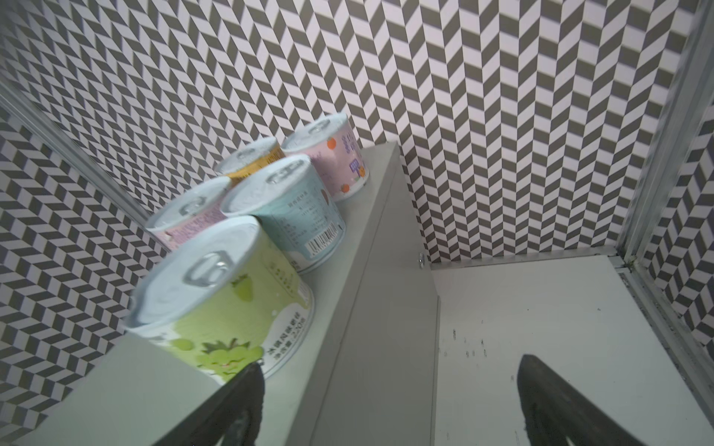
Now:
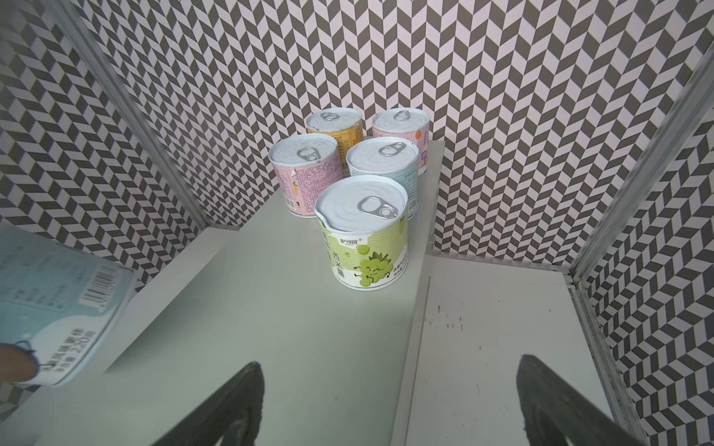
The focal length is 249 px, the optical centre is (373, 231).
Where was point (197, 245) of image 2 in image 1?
hidden
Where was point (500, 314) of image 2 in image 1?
[532, 329]
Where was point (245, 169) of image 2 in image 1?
hidden
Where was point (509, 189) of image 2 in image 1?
[507, 172]
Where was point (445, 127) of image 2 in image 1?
[410, 124]
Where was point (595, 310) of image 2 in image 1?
[666, 295]
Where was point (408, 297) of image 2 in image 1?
[298, 392]
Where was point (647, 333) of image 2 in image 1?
out of view
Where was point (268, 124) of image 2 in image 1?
hidden
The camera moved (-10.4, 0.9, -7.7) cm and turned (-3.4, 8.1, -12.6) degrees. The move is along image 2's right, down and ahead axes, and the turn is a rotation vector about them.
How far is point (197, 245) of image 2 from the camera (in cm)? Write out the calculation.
In image 1: hidden, so can't triangulate
Estimated depth ≈ 79.9 cm
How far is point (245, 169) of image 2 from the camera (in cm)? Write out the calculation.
In image 1: hidden, so can't triangulate
Estimated depth ≈ 67.7 cm
